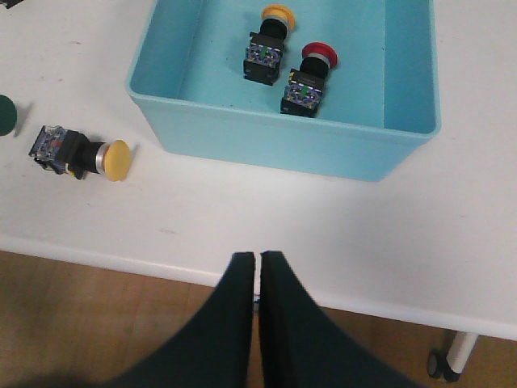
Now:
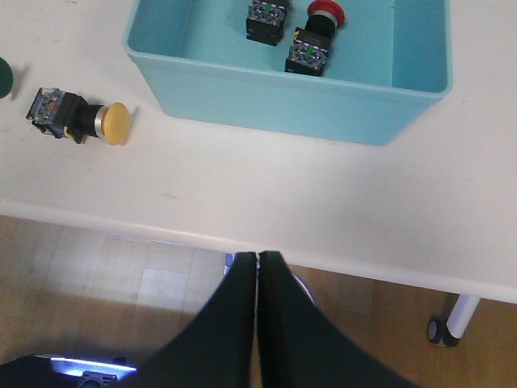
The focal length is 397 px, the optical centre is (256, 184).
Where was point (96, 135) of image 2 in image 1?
[96, 171]
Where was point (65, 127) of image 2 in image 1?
[67, 163]
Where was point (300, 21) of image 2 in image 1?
[295, 62]
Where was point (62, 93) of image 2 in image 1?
[65, 131]
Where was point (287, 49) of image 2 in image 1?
[282, 89]
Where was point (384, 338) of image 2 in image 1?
hidden
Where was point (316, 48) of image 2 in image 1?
[310, 88]
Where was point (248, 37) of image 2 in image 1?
[245, 77]
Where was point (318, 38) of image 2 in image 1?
[312, 79]
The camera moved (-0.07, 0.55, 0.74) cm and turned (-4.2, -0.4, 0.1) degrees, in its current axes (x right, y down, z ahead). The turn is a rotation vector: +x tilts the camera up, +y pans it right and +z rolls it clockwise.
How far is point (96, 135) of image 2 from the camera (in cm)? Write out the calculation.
Same point in image 1: (96, 171)
Lens distortion: small
With the camera's turn undone = (96, 171) rotated by (4.2, 0.4, -0.1) degrees = (98, 142)
Disparity in y = 142 - 135 = 7 px, too small to triangulate
Estimated depth ~ 35.2 cm
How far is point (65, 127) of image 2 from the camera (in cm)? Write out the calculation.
Same point in image 1: (67, 163)
Lens distortion: small
With the camera's turn undone = (67, 163) rotated by (4.2, 0.4, -0.1) degrees = (69, 134)
Disparity in y = 134 - 127 = 7 px, too small to triangulate
Estimated depth ~ 34.3 cm
